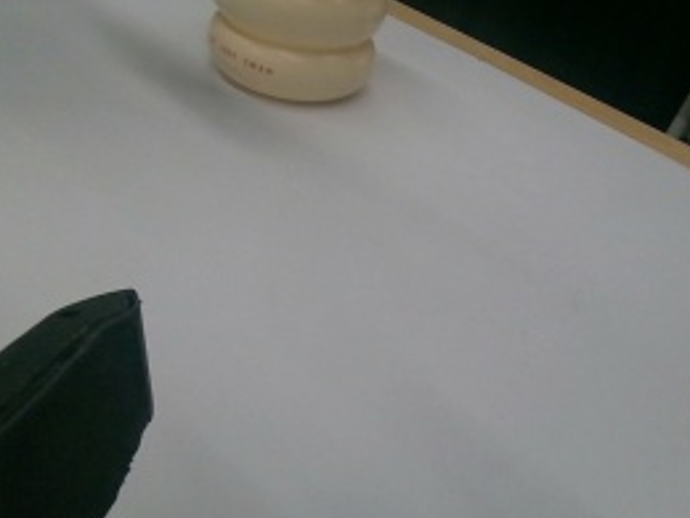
Query: The spot at pixel (476, 112) is how far from the camera?
Result: approx. 0.387 m
Query: Is the gap between the camera and the spot at pixel (78, 203) smaller than 0.2 m?
Result: nope
Query: How far away does the spot at pixel (96, 237) sit from the point where this was shot?
Result: approx. 0.231 m
Query: Which sits in front relative to the camera, the spot at pixel (57, 455) or the spot at pixel (603, 301)?
Result: the spot at pixel (57, 455)
Query: How far do you reckon the spot at pixel (78, 203) is from the spot at pixel (603, 301)?
Result: approx. 0.233 m
Query: Figure out whether the spot at pixel (670, 434) or the spot at pixel (30, 474) is nearer the camera.
Result: the spot at pixel (30, 474)
Query: Estimate the true distance between the spot at pixel (57, 455) and the spot at pixel (96, 237).
Result: approx. 0.178 m
Query: Taking depth into account, what's the distance between the spot at pixel (670, 434) and the spot at pixel (30, 474)?
Result: approx. 0.215 m
